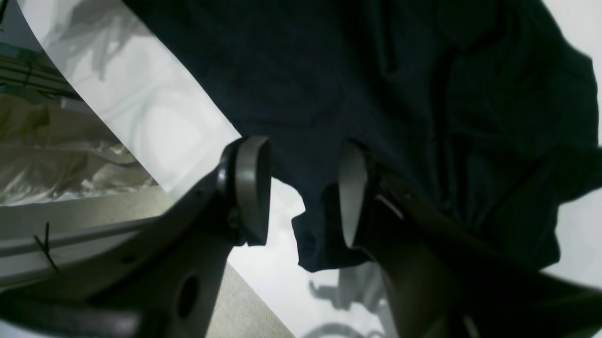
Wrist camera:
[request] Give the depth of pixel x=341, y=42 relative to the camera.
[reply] approx. 23.7 centimetres
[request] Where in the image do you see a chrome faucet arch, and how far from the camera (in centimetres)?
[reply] no chrome faucet arch in view
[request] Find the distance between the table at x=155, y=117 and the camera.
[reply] approx. 30.3 centimetres
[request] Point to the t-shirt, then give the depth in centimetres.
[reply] x=376, y=71, 22.8 centimetres
